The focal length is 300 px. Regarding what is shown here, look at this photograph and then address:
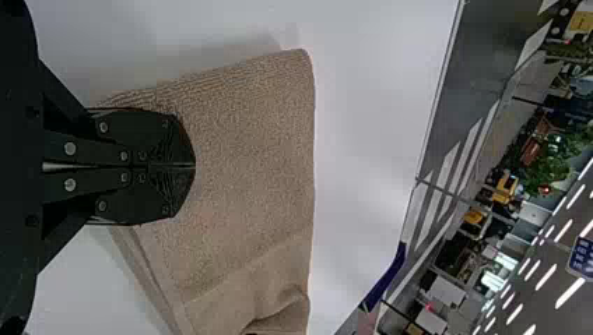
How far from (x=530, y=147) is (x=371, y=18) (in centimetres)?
1060.1

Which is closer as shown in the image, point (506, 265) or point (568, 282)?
point (568, 282)

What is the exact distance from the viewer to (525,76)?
229.18 inches

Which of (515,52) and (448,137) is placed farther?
(515,52)

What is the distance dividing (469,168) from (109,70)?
21.167 feet

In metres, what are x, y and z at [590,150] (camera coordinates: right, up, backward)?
(8.039, 0.442, -8.205)

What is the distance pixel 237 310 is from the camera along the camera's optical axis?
31.5 centimetres

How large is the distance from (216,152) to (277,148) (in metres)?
0.06

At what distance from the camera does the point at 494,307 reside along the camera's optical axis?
773.2 centimetres

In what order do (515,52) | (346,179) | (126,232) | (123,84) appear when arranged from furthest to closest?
(515,52) → (346,179) → (126,232) → (123,84)

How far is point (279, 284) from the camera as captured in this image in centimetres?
35.0

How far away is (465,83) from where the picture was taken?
344.1 centimetres

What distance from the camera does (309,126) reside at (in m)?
0.27

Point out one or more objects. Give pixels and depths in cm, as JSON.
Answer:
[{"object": "towel", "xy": [244, 152], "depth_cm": 23.3}]

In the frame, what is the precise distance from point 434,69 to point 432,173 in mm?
3890

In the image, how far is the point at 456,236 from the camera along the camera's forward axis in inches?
313.83

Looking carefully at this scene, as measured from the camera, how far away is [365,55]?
1.079 ft

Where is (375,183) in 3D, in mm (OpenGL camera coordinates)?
(132, -29, -507)
